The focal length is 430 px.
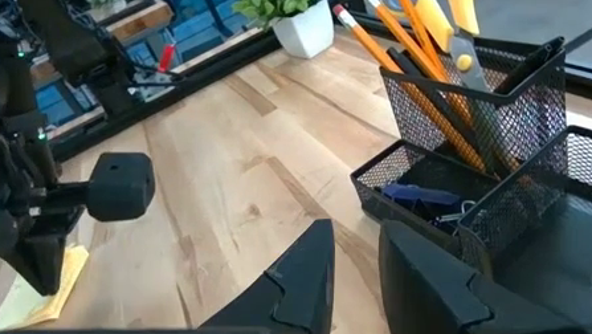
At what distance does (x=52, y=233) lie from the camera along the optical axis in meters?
0.33

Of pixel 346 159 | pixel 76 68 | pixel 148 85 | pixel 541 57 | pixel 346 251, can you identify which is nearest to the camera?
pixel 541 57

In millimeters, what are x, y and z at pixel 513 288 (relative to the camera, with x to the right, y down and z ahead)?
(124, 69, 237)

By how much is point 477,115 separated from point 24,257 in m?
0.34

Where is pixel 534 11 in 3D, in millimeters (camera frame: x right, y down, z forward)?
(1320, -861, 2293)

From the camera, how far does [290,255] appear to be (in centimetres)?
8.4

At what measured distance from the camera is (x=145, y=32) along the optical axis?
1.55 m

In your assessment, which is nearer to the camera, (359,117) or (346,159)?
(346,159)

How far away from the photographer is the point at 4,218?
0.872 feet

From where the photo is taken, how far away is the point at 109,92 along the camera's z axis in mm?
658

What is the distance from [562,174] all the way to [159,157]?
0.45 m

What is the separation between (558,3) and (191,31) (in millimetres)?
3141

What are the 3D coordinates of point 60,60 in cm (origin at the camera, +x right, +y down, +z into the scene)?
(-31.2, -14.2, 58.8)

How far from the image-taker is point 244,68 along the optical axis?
701 mm

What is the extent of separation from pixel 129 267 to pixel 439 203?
0.896ft

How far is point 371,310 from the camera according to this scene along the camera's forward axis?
0.26 meters

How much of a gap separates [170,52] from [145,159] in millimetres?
388

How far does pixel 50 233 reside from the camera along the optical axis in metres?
0.33

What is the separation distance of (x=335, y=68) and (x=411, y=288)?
20.23 inches

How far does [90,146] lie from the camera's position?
665 mm

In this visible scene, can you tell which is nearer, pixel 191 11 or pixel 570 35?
pixel 570 35

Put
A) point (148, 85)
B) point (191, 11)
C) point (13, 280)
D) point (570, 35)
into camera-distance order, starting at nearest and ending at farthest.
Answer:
point (13, 280) < point (148, 85) < point (570, 35) < point (191, 11)

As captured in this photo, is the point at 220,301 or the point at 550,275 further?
the point at 220,301
